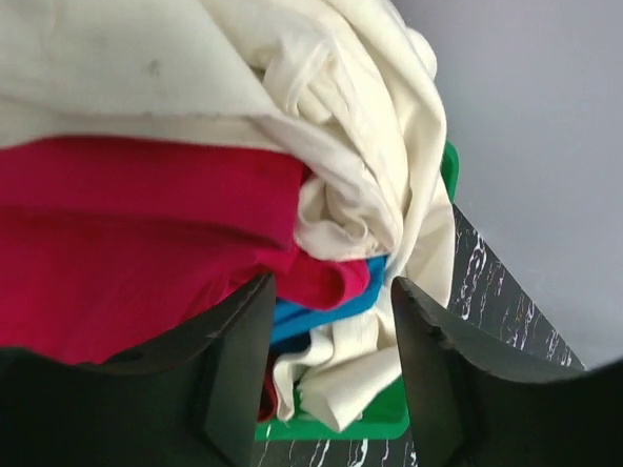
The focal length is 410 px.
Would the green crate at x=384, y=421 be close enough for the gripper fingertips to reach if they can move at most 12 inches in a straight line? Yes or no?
yes
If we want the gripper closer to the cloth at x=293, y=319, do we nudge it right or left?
left
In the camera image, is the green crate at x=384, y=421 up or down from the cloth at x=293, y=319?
down
